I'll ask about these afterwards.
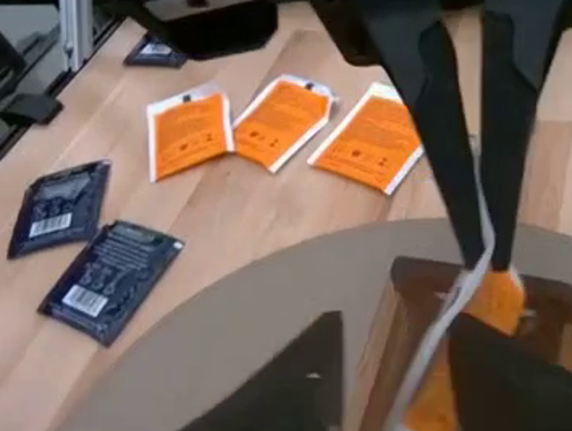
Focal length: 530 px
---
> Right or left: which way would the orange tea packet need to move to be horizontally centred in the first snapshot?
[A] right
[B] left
[B]
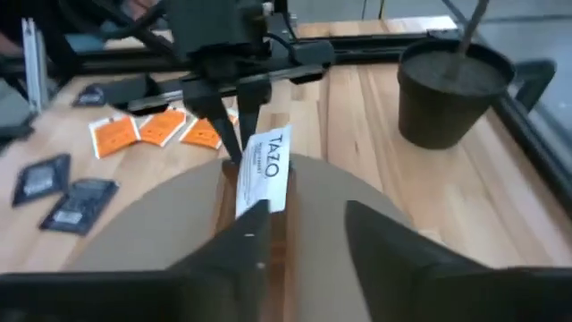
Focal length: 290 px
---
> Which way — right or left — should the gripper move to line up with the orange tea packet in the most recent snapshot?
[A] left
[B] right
[A]
